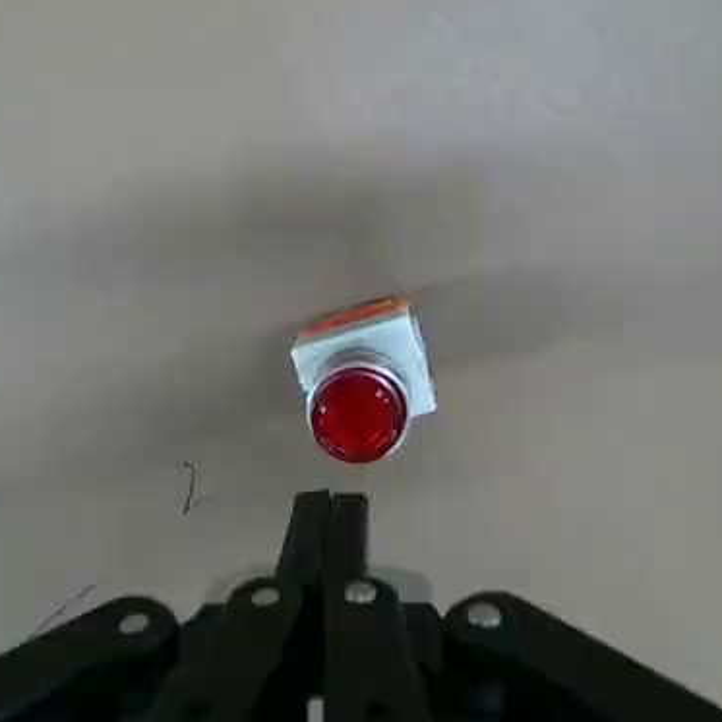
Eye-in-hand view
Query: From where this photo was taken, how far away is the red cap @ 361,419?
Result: approx. 7.4 in
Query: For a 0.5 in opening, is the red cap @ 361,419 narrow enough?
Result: no
